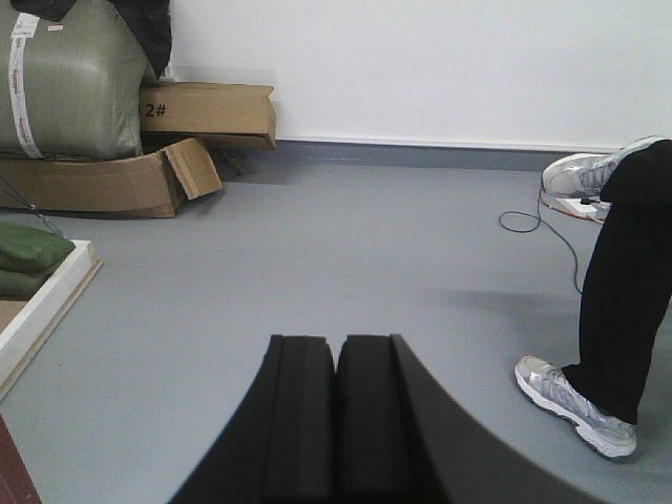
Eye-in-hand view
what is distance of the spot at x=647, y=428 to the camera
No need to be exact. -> I'd estimate 121 cm.
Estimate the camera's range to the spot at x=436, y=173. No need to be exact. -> Close to 236 cm.
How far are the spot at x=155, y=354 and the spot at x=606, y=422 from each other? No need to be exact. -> My estimate is 108 cm.
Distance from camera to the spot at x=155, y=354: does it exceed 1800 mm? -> no
